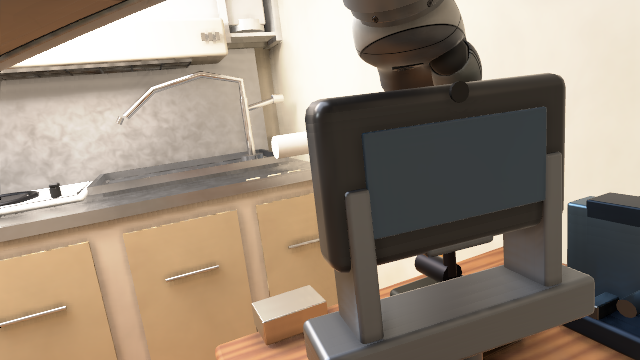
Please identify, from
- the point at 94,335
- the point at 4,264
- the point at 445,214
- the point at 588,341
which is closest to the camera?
the point at 445,214

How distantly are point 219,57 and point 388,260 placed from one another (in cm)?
214.0

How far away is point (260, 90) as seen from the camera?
2.58m

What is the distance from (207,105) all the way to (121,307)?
1.28 m

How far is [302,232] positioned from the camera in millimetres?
1847

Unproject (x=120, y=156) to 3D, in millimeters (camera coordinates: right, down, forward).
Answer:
(-1154, -136, 2210)

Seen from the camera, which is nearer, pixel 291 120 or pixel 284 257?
pixel 284 257

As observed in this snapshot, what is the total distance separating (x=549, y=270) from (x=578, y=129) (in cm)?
71.2

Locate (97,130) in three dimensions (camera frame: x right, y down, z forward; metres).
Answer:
(-1.250, -0.278, 2.147)

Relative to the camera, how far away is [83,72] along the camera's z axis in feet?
6.55

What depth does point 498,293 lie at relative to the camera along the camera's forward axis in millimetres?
255

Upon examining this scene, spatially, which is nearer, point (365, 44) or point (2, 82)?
point (365, 44)

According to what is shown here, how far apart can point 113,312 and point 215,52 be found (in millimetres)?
1361

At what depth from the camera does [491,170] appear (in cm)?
22.9

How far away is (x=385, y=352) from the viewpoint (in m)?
0.22

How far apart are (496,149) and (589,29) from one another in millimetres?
744

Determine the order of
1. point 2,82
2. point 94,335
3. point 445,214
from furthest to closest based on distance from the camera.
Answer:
point 2,82 → point 94,335 → point 445,214

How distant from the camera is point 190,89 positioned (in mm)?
2320

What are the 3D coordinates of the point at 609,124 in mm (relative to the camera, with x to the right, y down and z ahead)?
(577, -111, 761)

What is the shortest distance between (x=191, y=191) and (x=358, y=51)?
4.861 feet

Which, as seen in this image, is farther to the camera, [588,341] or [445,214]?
[588,341]

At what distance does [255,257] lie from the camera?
1780 millimetres

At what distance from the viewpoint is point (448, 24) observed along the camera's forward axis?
0.22m
